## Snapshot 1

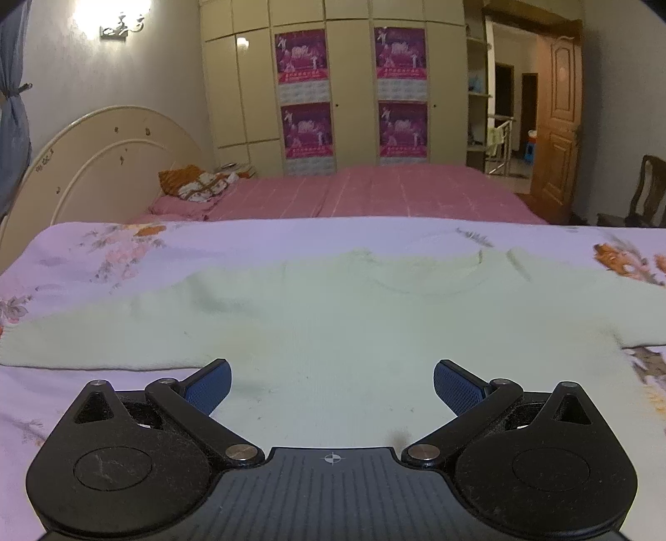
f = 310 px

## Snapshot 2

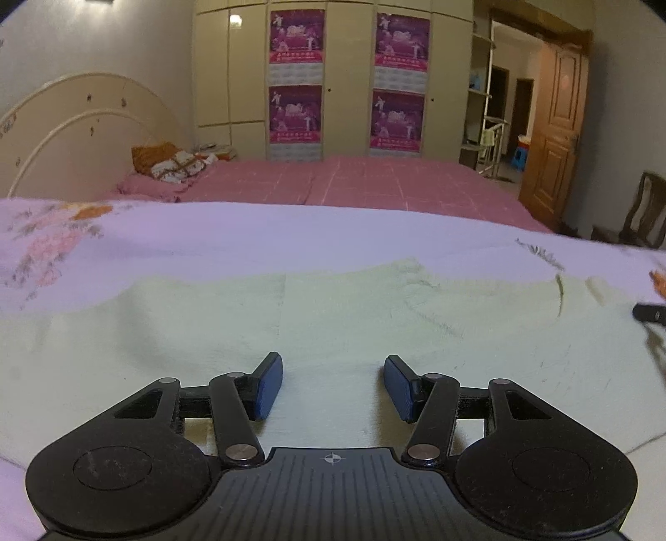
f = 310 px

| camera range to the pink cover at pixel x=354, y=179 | 121.6 cm |
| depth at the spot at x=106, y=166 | 105.2 cm |
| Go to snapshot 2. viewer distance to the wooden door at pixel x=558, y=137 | 207.9 cm |
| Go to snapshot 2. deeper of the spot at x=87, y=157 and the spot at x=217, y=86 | the spot at x=217, y=86 |
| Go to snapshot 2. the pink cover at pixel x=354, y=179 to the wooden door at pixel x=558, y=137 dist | 239.3 cm |
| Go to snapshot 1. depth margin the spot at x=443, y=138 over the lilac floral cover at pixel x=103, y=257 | 180.5 cm |
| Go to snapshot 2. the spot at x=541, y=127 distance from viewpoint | 234.5 cm |
